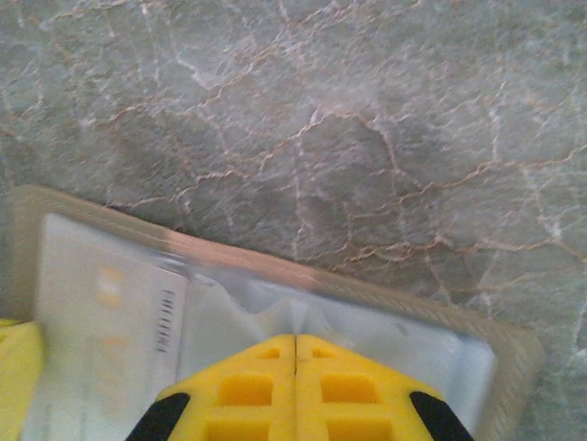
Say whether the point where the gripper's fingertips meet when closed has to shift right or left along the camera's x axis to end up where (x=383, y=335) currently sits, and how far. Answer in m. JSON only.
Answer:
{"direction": "right", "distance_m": 0.023}

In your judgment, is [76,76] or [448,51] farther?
[76,76]

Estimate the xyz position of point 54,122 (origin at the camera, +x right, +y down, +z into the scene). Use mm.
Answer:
(-75, -29, 110)

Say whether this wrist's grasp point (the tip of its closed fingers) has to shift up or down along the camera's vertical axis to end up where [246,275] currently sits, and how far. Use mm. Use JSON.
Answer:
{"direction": "up", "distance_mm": 19}

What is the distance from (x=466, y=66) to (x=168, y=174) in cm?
8.3

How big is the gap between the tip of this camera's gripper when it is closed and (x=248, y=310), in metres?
0.019

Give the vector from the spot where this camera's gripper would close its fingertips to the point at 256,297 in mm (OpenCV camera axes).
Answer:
(-12, -13, 8)

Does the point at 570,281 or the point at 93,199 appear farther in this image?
the point at 93,199

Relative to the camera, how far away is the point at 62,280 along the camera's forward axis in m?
0.116

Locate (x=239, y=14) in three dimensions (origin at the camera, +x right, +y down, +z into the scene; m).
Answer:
(-0.015, -0.053, 0.092)

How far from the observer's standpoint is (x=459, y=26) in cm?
8.2

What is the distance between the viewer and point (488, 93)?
0.271ft

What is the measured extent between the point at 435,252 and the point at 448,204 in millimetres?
13

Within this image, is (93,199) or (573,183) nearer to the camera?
(573,183)

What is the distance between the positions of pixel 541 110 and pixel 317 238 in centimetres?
6.1

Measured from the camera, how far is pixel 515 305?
88 mm

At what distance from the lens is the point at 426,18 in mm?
83

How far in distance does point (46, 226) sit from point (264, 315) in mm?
79

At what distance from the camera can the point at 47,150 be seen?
113 mm

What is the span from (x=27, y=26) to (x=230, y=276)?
97 millimetres

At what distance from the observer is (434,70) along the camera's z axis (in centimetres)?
8.4

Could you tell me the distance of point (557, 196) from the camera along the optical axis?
83 mm

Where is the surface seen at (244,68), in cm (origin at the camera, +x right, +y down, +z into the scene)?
(-1.4, -3.9, 9.4)

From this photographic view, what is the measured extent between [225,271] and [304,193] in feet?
0.107

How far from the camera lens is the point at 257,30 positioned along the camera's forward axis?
9.2 cm
